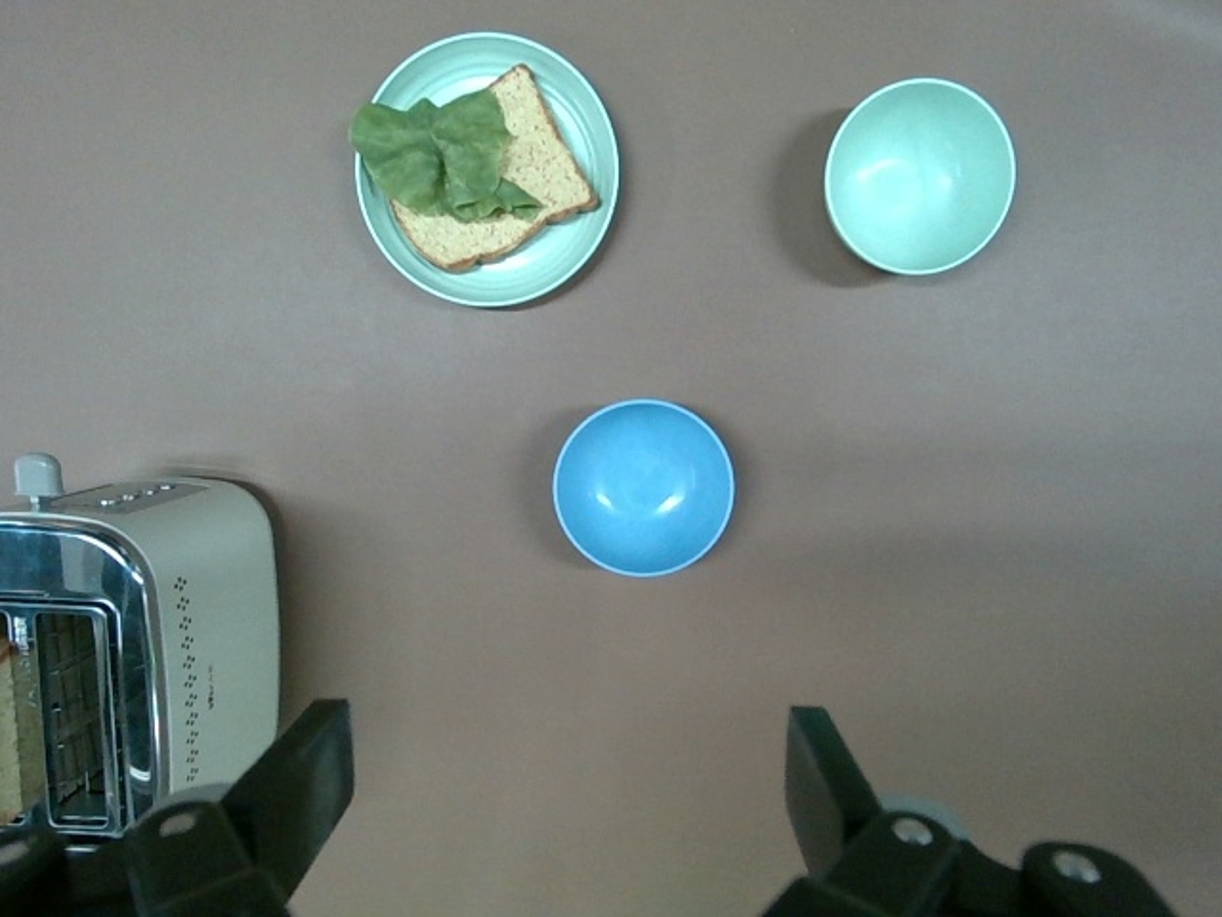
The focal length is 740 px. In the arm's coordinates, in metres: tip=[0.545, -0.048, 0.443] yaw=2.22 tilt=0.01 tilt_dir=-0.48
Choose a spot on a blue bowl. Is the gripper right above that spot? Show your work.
Blue bowl: at (642, 482)
Going straight down, the gripper lands at: (611, 492)
Error right in the picture ≈ 0.025 m
Error up in the picture ≈ 0.008 m
Picture right, in the arm's axes = (cos(yaw), sin(yaw)) = (cos(2.22), sin(2.22)) = (-0.605, 0.797)
Picture up, in the arm's axes = (-sin(yaw), cos(yaw)) = (-0.797, -0.605)
Move = error right × picture right + error up × picture up = 0.025 × (-0.605, 0.797) + 0.008 × (-0.797, -0.605) = (-0.022, 0.015) m
New position = tip + move = (0.545, -0.048) + (-0.022, 0.015) = (0.523, -0.033) m
Distance to move = √((-0.022)² + 0.015²) = 0.027 m
Lined up (within 0.02 m)? 0.027 ≥ 0.02, so no
